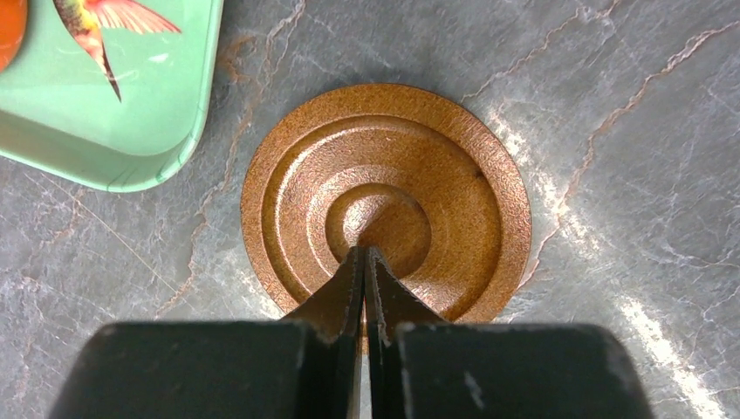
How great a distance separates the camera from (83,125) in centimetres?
15.6

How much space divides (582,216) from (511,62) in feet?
0.198

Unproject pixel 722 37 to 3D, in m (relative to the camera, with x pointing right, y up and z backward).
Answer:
(0.105, 0.052, -0.112)

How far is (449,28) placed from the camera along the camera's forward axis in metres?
0.123

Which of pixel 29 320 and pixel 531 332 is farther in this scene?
pixel 29 320

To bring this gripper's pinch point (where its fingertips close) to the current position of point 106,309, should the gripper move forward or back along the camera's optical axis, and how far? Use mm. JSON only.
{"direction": "forward", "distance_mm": 46}

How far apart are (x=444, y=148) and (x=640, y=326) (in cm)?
10.5

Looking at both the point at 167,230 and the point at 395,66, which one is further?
the point at 167,230

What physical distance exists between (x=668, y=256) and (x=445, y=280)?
8.0 cm

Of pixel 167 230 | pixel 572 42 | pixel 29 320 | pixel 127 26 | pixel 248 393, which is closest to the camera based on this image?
pixel 248 393

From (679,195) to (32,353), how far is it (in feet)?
1.077

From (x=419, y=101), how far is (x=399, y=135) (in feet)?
0.043

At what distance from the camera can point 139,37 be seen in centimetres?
14.0

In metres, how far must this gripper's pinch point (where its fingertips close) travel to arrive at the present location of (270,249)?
0.038

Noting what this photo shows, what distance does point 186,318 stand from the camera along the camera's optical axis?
0.187 meters

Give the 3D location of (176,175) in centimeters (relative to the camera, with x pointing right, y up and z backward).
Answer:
(-8.2, 1.5, -16.1)

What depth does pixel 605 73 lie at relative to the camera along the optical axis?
12.0 centimetres

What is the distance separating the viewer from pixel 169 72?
0.465 ft

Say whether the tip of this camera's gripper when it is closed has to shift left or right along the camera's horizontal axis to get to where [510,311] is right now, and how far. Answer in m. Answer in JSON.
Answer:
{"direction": "right", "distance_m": 0.059}

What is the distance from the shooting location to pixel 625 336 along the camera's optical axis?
0.485 feet

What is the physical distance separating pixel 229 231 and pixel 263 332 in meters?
0.142

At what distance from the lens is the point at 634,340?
0.485 ft

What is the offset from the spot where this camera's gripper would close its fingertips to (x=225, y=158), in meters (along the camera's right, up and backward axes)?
(-0.057, 0.039, -0.004)

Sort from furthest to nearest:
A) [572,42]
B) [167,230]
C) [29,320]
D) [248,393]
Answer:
[29,320]
[167,230]
[572,42]
[248,393]

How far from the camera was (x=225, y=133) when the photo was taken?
0.150 m

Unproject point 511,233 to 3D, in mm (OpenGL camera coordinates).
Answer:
(50, -8, -132)

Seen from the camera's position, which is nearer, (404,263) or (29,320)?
(404,263)
